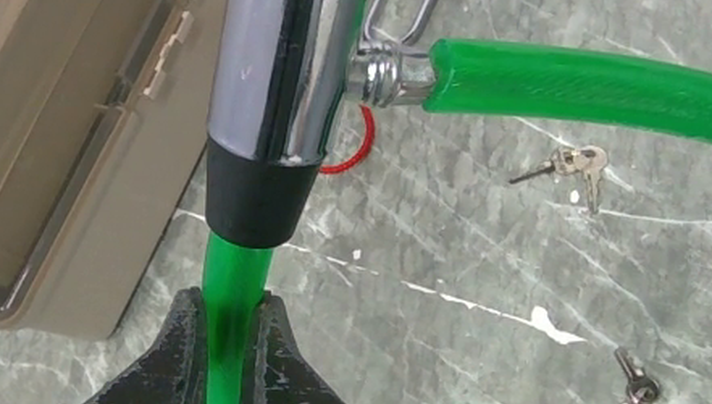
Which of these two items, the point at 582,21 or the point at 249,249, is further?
the point at 582,21

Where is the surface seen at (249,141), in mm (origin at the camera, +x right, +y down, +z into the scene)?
(-17, -9, 109)

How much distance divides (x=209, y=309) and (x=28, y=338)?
49.5cm

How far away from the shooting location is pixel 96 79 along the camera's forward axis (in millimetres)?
451

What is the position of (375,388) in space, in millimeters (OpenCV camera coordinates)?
(11, 118, 440)

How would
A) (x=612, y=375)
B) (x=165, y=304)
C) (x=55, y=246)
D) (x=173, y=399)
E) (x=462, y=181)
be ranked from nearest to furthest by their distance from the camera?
(x=173, y=399) → (x=612, y=375) → (x=55, y=246) → (x=462, y=181) → (x=165, y=304)

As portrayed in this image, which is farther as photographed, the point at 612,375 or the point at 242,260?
the point at 612,375

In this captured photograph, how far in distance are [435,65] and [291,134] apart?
0.087 feet

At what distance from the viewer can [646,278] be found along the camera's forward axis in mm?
417

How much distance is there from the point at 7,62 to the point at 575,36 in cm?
36.8

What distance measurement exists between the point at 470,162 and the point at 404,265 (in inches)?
3.27

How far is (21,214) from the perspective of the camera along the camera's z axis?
420mm

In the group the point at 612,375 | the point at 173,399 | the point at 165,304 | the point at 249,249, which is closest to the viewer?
the point at 173,399

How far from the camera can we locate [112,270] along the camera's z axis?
493mm

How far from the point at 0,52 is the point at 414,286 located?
29.3 cm

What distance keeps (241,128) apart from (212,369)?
0.121 feet

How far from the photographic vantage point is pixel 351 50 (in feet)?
0.35

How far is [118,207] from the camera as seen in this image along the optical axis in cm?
48.1

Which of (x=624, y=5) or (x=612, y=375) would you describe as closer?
(x=612, y=375)

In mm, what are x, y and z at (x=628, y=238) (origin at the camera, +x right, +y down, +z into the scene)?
(158, 22, 430)

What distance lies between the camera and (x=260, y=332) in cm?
11.4

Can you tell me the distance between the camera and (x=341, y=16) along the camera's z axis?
101mm

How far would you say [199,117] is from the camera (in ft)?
1.77
